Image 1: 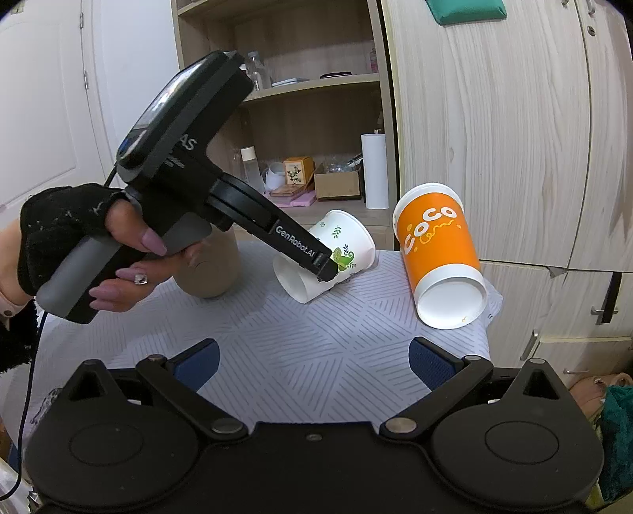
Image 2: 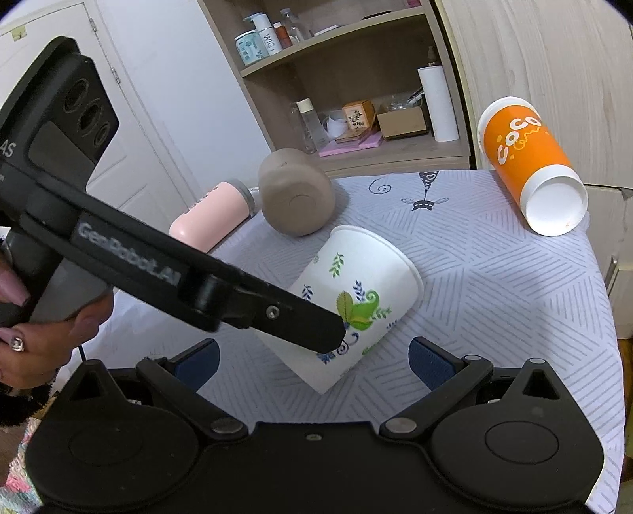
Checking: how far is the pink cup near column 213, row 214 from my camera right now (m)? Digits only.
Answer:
0.346
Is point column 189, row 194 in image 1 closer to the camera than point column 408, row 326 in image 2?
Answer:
yes
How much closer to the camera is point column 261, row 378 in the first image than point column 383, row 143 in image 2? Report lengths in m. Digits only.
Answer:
0.477
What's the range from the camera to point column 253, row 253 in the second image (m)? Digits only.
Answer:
0.319
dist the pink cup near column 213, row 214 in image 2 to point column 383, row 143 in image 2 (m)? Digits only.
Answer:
0.521
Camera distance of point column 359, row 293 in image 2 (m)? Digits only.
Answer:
0.141
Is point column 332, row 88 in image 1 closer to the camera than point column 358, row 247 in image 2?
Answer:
no
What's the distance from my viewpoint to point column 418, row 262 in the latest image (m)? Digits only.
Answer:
0.215
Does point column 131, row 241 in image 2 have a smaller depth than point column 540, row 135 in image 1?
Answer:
yes
